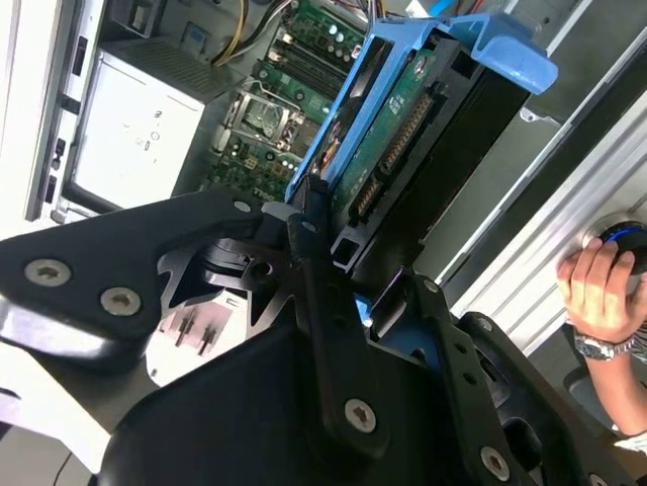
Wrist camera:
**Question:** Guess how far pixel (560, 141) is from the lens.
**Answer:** 28.8 cm

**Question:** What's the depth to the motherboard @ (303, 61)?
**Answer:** 40.2 cm

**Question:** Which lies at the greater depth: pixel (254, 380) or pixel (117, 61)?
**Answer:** pixel (117, 61)

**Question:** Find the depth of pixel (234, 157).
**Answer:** 46.0 cm

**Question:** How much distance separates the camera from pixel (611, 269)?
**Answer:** 47.7 cm

